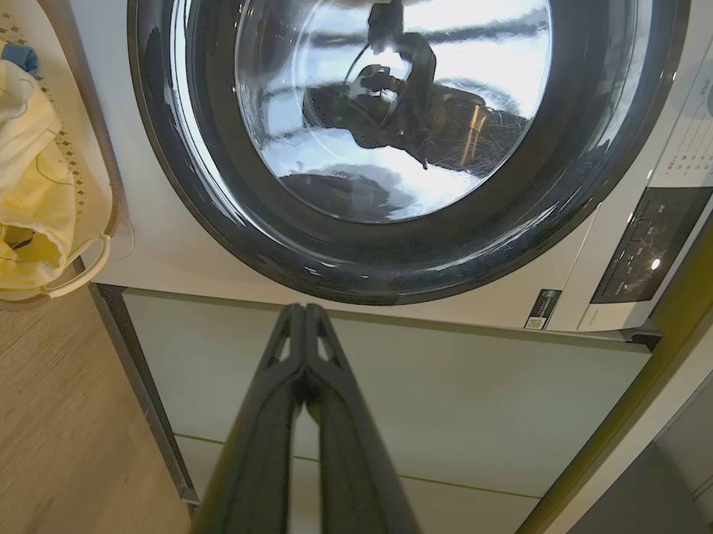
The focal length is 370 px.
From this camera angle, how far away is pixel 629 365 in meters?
0.51

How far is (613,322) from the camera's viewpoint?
0.49 metres

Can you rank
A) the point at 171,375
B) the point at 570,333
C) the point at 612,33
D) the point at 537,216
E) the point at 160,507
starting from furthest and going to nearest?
1. the point at 160,507
2. the point at 171,375
3. the point at 570,333
4. the point at 537,216
5. the point at 612,33

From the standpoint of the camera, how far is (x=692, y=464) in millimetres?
800

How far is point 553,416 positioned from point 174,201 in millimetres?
615

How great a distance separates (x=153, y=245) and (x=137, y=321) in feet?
0.58

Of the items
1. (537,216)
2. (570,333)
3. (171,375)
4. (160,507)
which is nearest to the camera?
(537,216)

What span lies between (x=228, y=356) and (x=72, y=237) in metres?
0.32

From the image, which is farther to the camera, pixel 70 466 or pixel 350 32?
pixel 70 466

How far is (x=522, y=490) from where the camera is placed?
705mm

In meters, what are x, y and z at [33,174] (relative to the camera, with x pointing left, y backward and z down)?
(0.351, -0.352, -0.101)

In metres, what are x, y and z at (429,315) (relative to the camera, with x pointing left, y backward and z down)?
(-0.093, -0.502, 0.064)

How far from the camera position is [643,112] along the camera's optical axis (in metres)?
0.34

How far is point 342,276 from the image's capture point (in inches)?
17.24

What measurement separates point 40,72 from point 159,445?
2.779 feet

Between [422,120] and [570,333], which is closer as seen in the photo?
[422,120]

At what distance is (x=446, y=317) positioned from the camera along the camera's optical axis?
0.50 m

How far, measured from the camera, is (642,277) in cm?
45.7

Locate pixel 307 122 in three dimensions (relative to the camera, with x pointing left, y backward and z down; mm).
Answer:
(53, -398, -158)

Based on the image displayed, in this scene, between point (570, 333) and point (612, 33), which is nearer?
point (612, 33)

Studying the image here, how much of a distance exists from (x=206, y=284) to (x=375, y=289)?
250 millimetres

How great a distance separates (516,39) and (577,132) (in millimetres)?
101

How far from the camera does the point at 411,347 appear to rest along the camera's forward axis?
54.0cm
